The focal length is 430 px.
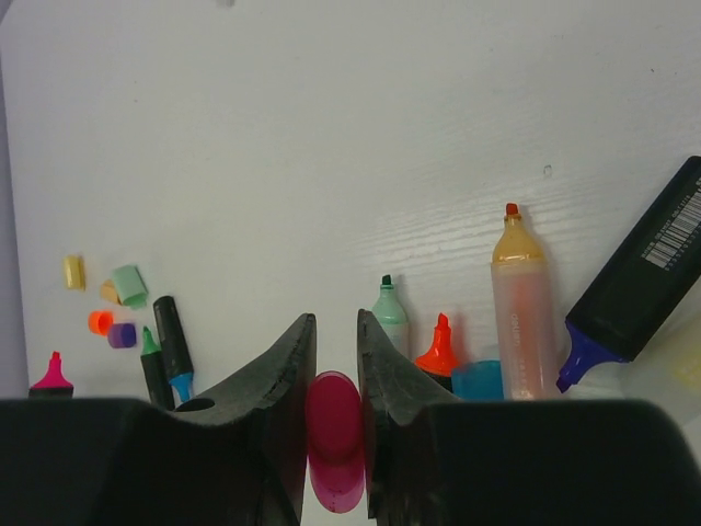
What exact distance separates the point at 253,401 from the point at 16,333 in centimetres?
82.5

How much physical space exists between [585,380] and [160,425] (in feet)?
0.598

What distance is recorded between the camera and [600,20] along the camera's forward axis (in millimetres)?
168

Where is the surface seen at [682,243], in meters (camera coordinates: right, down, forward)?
(0.112, -0.007, 0.145)

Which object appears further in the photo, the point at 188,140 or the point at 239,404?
the point at 188,140

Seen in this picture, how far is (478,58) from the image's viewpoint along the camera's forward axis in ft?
0.658

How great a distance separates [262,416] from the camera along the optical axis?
0.063m

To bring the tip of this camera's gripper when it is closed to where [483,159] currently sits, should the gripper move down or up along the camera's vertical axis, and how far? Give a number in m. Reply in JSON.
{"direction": "up", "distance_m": 0.069}

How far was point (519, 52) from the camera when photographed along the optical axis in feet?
0.618

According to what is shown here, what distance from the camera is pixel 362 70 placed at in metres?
0.243

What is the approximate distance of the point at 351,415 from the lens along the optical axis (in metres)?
0.109

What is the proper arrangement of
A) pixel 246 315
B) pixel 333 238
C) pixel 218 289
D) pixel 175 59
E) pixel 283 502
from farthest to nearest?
pixel 175 59 → pixel 218 289 → pixel 246 315 → pixel 333 238 → pixel 283 502

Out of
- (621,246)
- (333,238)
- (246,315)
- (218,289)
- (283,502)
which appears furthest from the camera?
(218,289)

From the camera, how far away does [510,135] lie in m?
0.192

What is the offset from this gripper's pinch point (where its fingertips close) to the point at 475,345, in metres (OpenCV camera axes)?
(0.064, 0.019, 0.058)

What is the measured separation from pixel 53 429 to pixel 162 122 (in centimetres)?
40.9

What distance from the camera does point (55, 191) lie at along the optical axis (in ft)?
1.884

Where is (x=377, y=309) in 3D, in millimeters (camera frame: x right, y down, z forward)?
(13, 23, 230)

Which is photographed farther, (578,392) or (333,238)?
(333,238)

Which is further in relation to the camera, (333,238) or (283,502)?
(333,238)

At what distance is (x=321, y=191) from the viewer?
267 mm

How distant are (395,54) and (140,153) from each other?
0.294 m

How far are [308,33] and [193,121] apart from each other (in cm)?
13.7

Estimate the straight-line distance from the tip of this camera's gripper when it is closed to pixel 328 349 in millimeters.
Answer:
125

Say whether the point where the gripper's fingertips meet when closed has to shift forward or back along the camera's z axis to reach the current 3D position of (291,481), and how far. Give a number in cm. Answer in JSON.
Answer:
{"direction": "back", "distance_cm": 6.8}

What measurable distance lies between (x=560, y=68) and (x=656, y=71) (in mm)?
35

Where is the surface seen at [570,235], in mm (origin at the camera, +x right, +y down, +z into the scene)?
(90, -13, 179)
